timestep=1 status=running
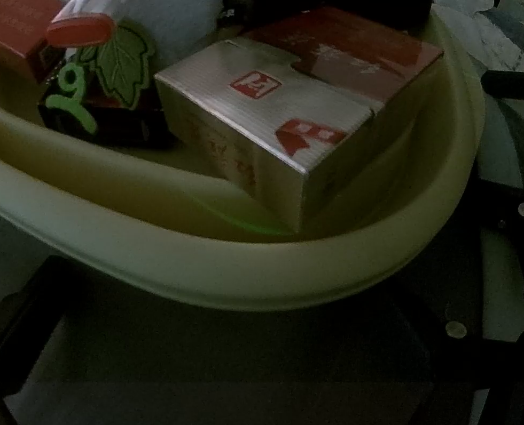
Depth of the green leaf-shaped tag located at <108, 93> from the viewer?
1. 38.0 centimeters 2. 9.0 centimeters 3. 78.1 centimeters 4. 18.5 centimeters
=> 2
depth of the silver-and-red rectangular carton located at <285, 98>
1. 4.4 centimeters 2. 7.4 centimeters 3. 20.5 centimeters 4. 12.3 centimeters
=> 2
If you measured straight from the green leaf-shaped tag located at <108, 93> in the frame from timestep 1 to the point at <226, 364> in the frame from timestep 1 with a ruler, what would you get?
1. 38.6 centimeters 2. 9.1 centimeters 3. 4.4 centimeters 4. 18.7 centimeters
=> 2
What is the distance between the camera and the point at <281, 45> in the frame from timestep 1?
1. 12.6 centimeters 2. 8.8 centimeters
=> 2
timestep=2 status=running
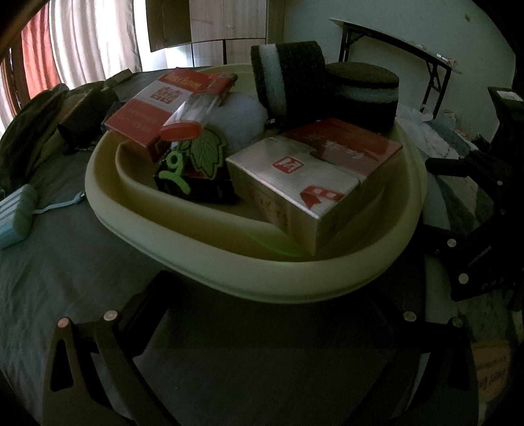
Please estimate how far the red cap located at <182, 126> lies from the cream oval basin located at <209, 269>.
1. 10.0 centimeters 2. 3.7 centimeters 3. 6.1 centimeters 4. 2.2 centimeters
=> 3
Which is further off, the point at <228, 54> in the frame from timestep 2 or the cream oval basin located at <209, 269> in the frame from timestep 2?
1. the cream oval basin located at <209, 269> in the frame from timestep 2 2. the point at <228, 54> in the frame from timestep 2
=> 2
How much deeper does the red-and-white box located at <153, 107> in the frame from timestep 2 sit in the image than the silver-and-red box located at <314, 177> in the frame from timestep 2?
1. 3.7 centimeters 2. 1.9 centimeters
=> 1
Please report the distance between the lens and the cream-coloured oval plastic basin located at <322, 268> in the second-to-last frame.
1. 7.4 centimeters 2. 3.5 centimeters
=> 1
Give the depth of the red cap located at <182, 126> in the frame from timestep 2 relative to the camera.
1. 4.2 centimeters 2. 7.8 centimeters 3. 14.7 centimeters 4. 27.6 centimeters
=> 2
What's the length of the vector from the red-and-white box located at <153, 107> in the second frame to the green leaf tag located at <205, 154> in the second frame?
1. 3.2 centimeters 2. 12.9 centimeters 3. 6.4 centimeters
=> 3
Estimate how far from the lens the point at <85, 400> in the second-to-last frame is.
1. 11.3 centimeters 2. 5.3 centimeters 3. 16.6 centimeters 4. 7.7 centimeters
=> 4
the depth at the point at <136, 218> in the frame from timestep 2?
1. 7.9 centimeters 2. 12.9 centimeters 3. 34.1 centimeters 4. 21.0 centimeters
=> 1
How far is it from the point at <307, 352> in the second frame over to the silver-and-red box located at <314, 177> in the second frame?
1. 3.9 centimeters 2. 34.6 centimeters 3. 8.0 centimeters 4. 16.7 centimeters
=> 3
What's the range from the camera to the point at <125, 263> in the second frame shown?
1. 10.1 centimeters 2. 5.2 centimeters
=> 1
